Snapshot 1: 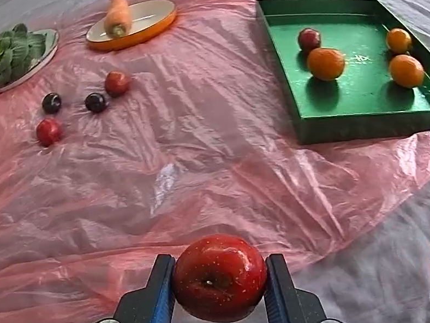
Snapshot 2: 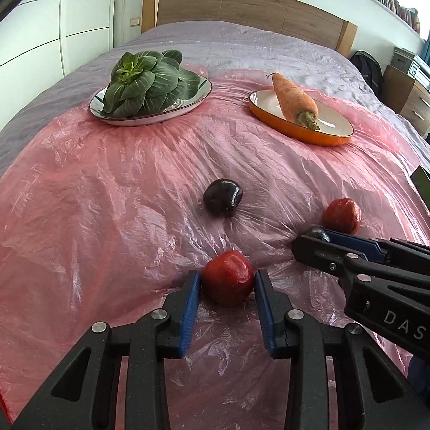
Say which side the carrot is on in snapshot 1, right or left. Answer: left
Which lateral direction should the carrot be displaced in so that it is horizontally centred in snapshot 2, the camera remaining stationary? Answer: left
